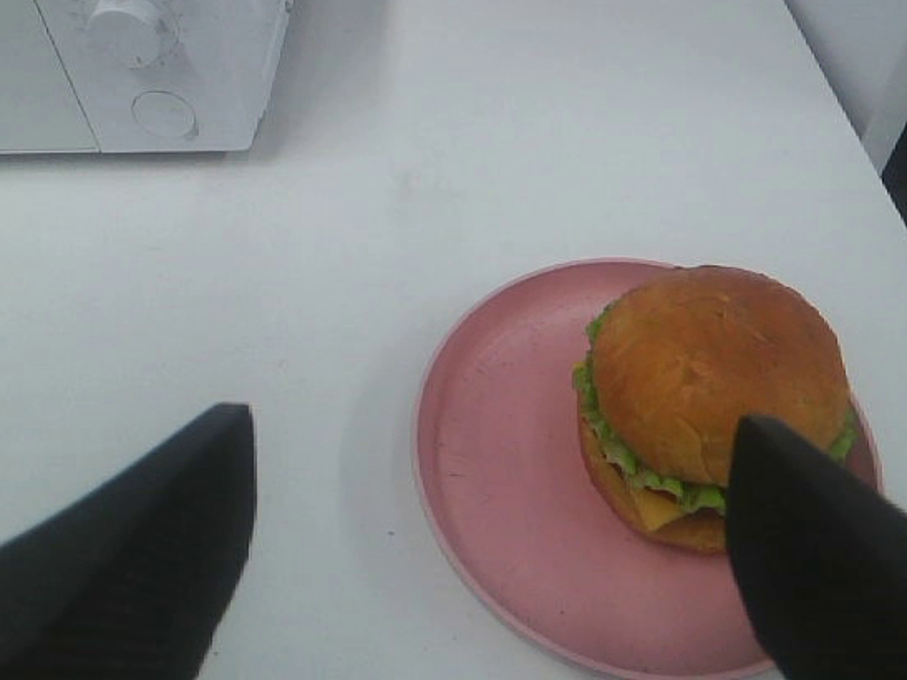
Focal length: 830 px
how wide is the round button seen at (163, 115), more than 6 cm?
no
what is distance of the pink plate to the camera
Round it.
approximately 34 cm
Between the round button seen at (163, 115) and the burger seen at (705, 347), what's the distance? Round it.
approximately 35 cm
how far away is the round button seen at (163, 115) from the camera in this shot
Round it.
approximately 50 cm
